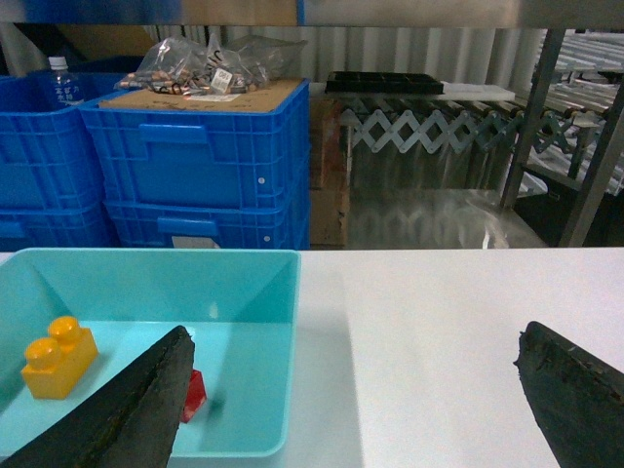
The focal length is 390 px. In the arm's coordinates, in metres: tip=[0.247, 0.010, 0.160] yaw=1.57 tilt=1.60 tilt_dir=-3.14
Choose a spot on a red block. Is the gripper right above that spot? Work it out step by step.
Red block: at (196, 395)
Where the gripper would land: below the picture
Offset right in the picture: about -0.121 m
Offset up in the picture: about 0.172 m
Picture right, in the arm's axes = (cos(yaw), sin(yaw)) = (cos(1.57), sin(1.57)) = (0.001, 1.000)
Picture up, in the arm's axes = (-sin(yaw), cos(yaw)) = (-1.000, 0.001)
Move = offset right * picture right + offset up * picture up = -0.121 * (0.001, 1.000) + 0.172 * (-1.000, 0.001) = (-0.172, -0.121) m
Target = tip + move = (0.247, 0.010) + (-0.172, -0.121) = (0.075, -0.111) m
Length of the move = sqrt((-0.172)^2 + (-0.121)^2) = 0.210 m
Lined up (within 0.02 m)? 0.210 >= 0.02, so no
